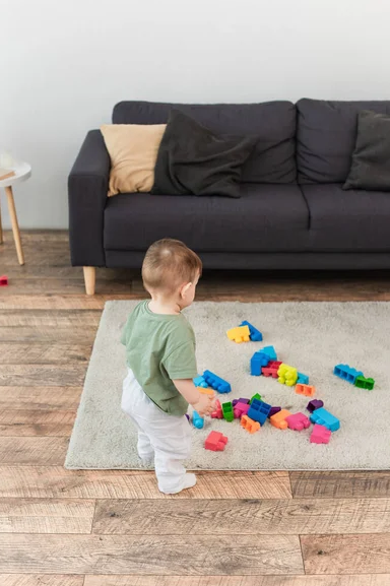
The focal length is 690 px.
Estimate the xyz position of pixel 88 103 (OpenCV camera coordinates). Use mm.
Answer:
(-650, -1163, 4206)

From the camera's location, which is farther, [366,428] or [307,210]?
[307,210]

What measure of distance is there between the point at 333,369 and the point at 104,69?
2325 mm

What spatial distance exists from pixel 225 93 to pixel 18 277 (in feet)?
5.49

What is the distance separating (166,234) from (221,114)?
872mm

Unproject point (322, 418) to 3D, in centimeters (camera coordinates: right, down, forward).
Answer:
(49, 48, 262)

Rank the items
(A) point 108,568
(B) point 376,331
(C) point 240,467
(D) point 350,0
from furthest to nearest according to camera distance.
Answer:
(D) point 350,0, (B) point 376,331, (C) point 240,467, (A) point 108,568

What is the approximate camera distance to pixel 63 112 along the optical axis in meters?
4.22

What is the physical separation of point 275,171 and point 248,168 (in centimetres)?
16

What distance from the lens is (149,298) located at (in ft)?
11.8

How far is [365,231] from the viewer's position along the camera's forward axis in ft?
11.5

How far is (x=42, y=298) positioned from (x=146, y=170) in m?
0.88

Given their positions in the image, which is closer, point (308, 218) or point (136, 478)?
point (136, 478)

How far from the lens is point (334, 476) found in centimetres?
241

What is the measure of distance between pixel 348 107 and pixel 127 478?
2.55 metres

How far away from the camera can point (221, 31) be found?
4.05m

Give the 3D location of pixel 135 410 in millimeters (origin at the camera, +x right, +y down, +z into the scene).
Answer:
(-191, 379, 2211)

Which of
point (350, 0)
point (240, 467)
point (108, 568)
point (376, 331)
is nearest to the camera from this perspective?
point (108, 568)

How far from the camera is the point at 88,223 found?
3.48m

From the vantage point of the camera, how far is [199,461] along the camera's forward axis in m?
2.45

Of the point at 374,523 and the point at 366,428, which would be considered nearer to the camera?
the point at 374,523

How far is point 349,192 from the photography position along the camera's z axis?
3693mm

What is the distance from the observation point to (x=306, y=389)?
2.81 metres
